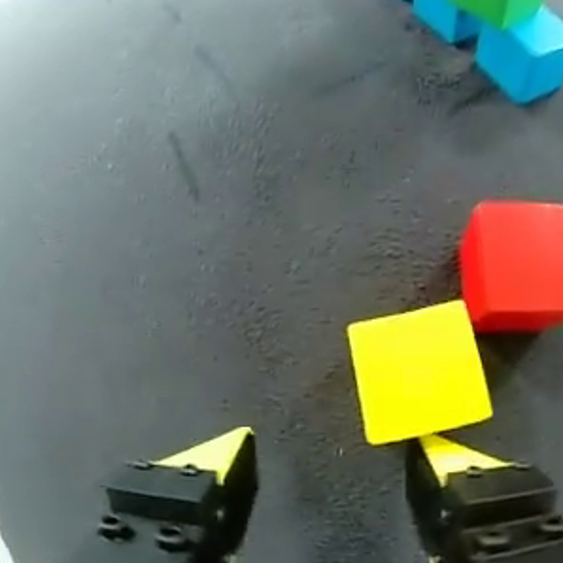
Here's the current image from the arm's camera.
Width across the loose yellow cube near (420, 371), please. From the image, the width of the loose yellow cube near (420, 371) is estimated at 3.2 centimeters.
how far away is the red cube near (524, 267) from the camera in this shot The distance between the lens and the red cube near (524, 267) is 9.7 centimeters.
